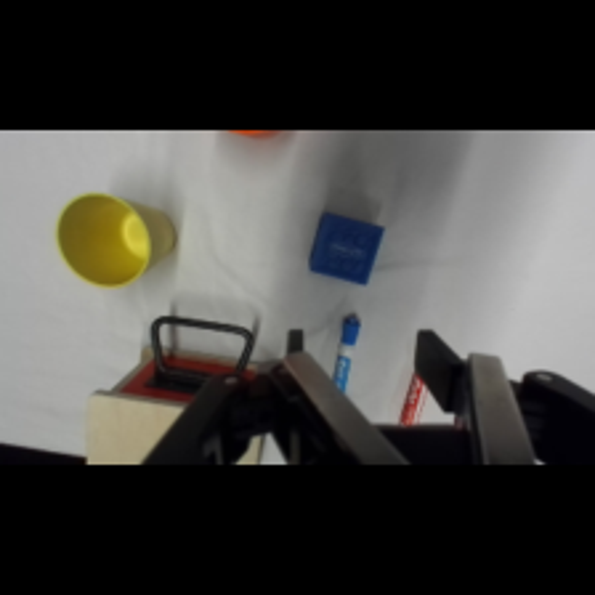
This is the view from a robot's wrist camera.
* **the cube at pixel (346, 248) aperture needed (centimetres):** 5.7
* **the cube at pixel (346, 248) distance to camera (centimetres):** 28.3
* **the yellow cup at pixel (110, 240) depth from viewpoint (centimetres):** 32.1
